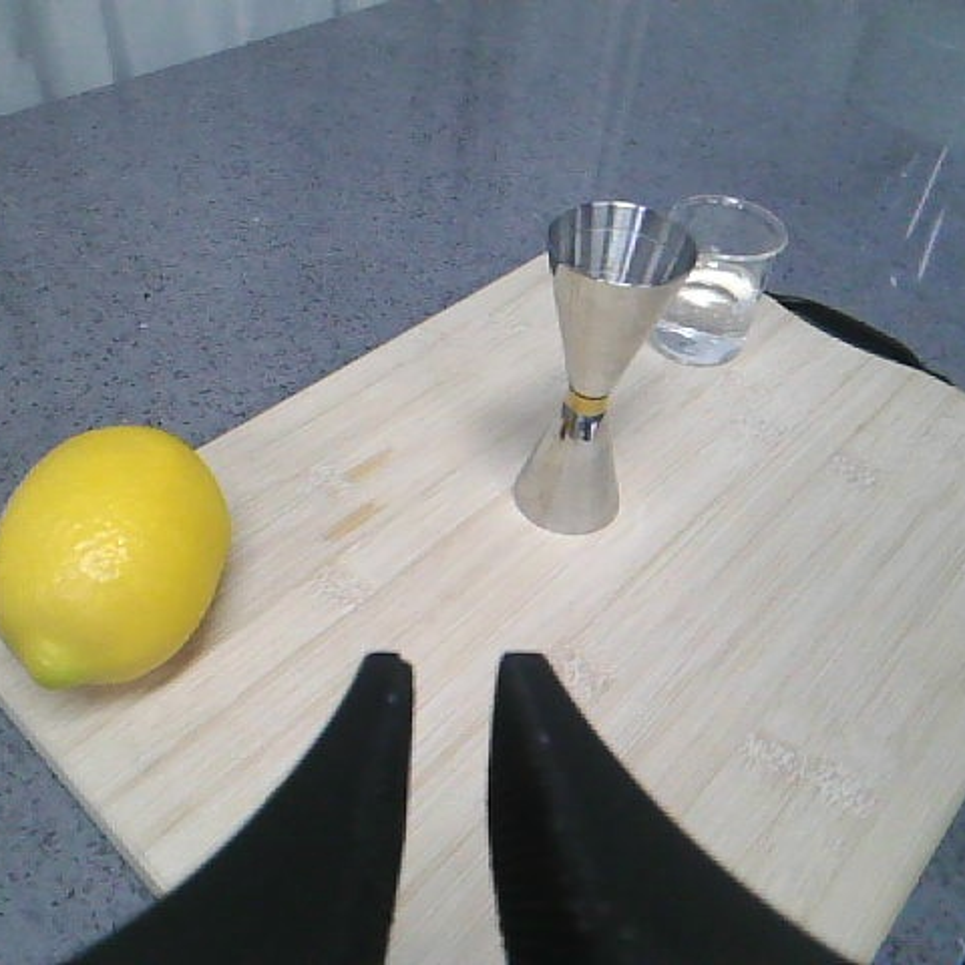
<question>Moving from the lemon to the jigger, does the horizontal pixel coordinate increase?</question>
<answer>Yes</answer>
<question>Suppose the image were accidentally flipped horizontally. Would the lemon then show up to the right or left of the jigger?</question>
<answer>Right</answer>
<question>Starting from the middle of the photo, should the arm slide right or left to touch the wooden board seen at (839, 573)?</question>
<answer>Right</answer>
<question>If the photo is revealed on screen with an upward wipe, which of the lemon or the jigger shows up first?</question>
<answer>The lemon</answer>
